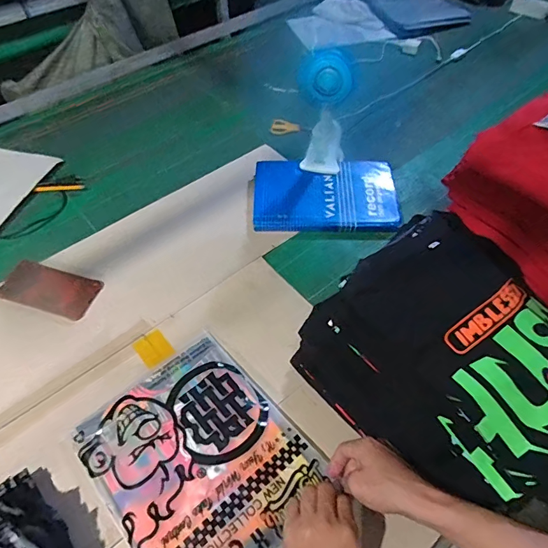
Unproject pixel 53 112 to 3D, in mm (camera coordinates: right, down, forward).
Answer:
(-558, -408, 1061)

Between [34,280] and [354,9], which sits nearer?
[34,280]

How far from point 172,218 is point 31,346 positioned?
0.327 meters

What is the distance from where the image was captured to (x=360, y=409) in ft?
1.742

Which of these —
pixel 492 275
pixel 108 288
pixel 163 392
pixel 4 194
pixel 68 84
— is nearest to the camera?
pixel 492 275

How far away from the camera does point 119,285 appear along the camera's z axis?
0.742 meters

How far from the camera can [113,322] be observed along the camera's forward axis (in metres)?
0.702

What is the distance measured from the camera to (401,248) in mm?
494

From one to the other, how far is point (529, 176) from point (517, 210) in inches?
1.64

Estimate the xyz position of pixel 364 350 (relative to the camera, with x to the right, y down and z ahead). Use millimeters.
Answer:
(104, 88, 479)

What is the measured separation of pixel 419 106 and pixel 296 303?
0.653 meters

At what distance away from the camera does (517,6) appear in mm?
1357

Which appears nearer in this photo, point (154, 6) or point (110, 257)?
point (110, 257)

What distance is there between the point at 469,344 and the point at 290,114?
747 millimetres

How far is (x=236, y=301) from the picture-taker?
2.367 ft

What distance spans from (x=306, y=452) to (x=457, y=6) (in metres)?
1.369

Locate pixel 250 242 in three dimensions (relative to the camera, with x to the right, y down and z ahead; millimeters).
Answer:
(-45, -60, 794)

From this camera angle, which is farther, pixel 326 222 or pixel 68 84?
pixel 68 84

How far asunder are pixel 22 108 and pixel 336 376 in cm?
110.0

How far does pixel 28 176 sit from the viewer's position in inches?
35.57

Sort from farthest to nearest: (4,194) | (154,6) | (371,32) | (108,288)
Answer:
(154,6) > (371,32) > (4,194) > (108,288)

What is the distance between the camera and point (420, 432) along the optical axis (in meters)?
0.471

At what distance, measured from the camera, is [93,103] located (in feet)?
3.495
